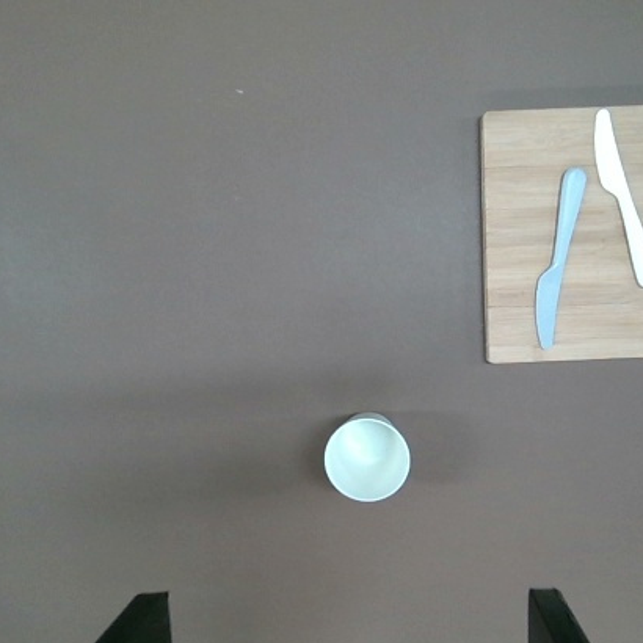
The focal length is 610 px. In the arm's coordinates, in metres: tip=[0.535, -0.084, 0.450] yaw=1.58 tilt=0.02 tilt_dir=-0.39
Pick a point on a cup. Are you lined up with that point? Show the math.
Cup: at (366, 458)
Where the gripper would land: (377, 379)
Error right in the image ~ -0.012 m
Error up in the image ~ -0.074 m
Image right, in the arm's axes = (cos(yaw), sin(yaw)) = (cos(1.58), sin(1.58)) = (-0.009, 1.000)
Image up, in the arm's axes = (-sin(yaw), cos(yaw)) = (-1.000, -0.009)
Move = error right * image right + error up * image up = -0.012 * (-0.009, 1.000) + (-0.074) * (-1.000, -0.009) = (0.074, -0.011) m
New position = tip + move = (0.535, -0.084) + (0.074, -0.011) = (0.609, -0.095) m
Length of the move = sqrt(0.074**2 + (-0.011)**2) = 0.075 m
Lined up (within 0.02 m)? 0.075 >= 0.02, so no
